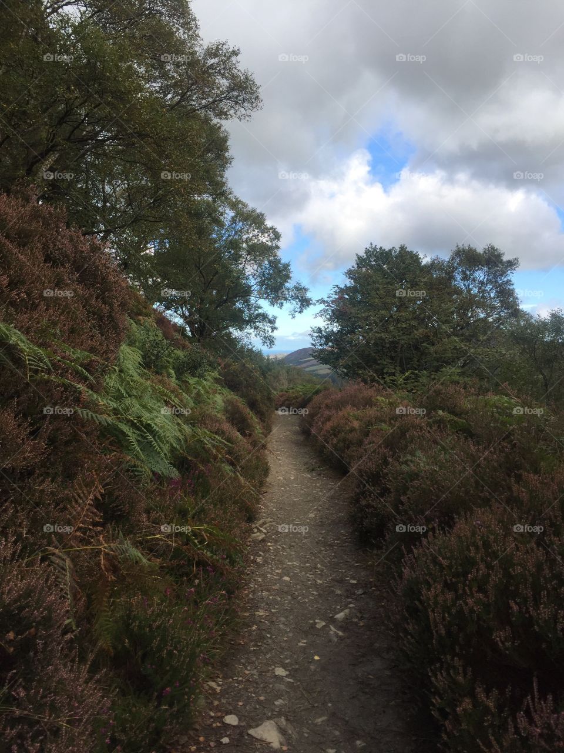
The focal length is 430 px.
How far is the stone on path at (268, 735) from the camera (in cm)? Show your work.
Edges: (264, 721), (280, 749)
True size ≈ 20.7 cm
Size in the image = sqrt((280 - 264)^2 + (749 - 721)^2) = 32 px
Distance = focal length * true size / size in the image = 430 * 20.7 / 32 = 278.2 cm
